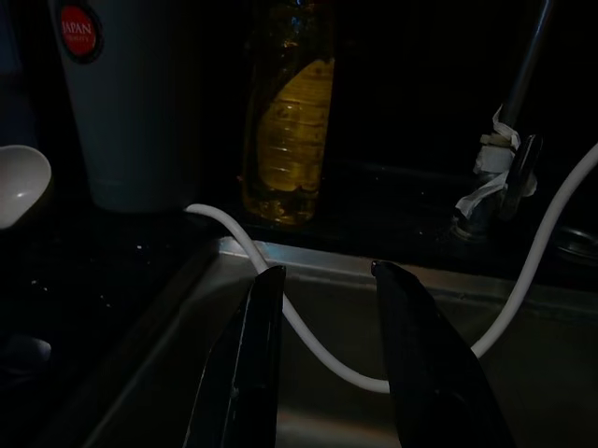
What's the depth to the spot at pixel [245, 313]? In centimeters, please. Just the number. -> 8.3
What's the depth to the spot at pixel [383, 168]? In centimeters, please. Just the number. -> 42.8
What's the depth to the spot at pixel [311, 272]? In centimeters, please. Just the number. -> 36.3
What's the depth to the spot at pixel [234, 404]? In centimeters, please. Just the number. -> 6.1
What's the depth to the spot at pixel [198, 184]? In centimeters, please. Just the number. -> 38.5
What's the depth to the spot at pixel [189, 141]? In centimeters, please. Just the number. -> 35.3
